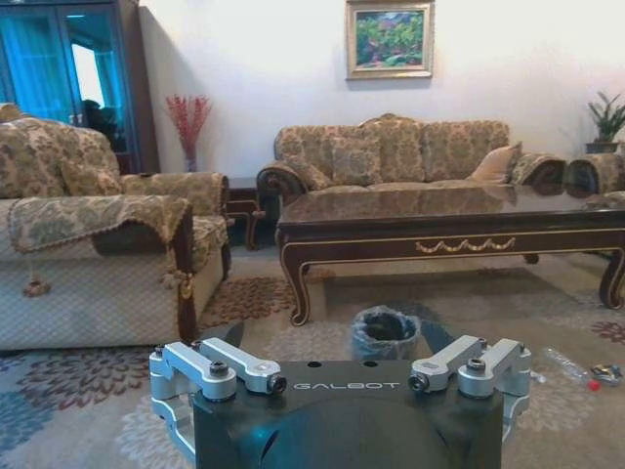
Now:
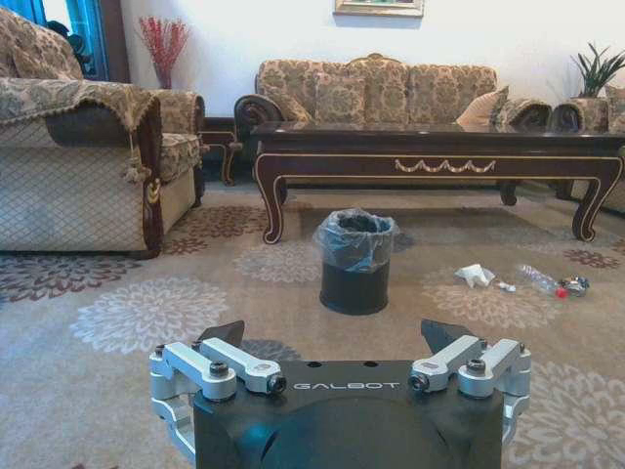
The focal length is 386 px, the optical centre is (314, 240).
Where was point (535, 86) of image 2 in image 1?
[549, 134]
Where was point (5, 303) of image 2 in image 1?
[54, 411]
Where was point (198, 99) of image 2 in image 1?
[223, 178]
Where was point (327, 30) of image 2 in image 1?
[341, 94]
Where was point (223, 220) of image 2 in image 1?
[250, 296]
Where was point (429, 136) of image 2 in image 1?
[446, 218]
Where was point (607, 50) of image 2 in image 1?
[618, 98]
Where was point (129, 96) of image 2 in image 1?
[165, 209]
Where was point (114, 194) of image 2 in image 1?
[151, 293]
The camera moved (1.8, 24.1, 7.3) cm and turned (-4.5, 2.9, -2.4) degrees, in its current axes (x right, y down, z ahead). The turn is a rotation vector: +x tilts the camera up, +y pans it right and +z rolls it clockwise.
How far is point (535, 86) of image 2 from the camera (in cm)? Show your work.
Same point in image 1: (549, 134)
Lens distortion: small
With the camera's turn undone = (549, 134) rotated by (4.5, -2.9, 2.4) degrees = (533, 114)
Disparity in y = 114 - 86 = 28 px
Pixels from centre = 114 - 240 = -126 px
Depth = (focal length · move down - pixels from centre · move ahead) / disparity = (386 · 24.1 - (-126) · 7.3) / 28 = (9302.6 - (-919.8)) / 28 = 10222.4 / 28 = 365.1 cm
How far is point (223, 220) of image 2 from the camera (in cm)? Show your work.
Same point in image 1: (250, 296)
Lens distortion: small
With the camera's turn undone = (250, 296) rotated by (4.5, -2.9, 2.4) degrees = (229, 263)
Disparity in y = 263 - 220 = 43 px
Pixels from centre = 263 - 240 = 23 px
Depth = (focal length · move down - pixels from centre · move ahead) / disparity = (386 · 24.1 - 23 · 7.3) / 43 = (9302.6 - 167.9) / 43 = 9134.7 / 43 = 212.4 cm
